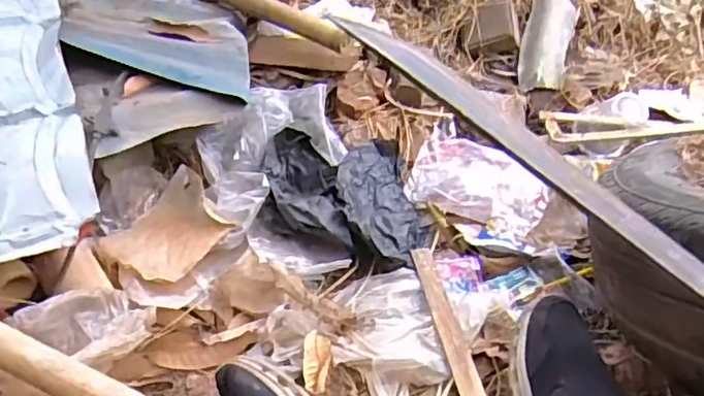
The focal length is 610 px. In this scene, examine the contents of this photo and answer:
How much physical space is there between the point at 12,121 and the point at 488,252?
0.704 meters

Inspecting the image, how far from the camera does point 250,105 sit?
1000mm

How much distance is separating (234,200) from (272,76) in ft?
1.012

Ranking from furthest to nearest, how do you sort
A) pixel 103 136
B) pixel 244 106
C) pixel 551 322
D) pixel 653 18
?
pixel 653 18 → pixel 244 106 → pixel 103 136 → pixel 551 322

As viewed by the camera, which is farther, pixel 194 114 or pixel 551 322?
pixel 194 114

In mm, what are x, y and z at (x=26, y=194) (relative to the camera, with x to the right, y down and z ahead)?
(-421, -5, 791)

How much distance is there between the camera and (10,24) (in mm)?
997

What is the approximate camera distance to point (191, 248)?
2.819 ft

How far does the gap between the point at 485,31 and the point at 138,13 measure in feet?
2.232

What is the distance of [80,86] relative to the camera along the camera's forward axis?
97.3 cm

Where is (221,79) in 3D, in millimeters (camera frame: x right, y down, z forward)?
(-209, -189, 981)

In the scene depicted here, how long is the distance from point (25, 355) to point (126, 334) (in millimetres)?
122

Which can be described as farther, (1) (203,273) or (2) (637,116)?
(2) (637,116)

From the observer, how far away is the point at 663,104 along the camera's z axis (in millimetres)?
1094

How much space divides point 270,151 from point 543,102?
491 mm

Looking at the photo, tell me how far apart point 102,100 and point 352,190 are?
1.350ft

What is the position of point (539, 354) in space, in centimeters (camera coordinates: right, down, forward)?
(20.3, 17.0, 66.5)

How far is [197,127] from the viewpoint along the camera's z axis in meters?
0.983

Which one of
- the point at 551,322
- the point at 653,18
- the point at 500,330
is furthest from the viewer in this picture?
the point at 653,18

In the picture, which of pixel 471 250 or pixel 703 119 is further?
pixel 703 119

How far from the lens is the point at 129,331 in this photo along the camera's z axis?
725 millimetres

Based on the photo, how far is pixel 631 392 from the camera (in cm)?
72.7

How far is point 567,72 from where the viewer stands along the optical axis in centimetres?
114.6
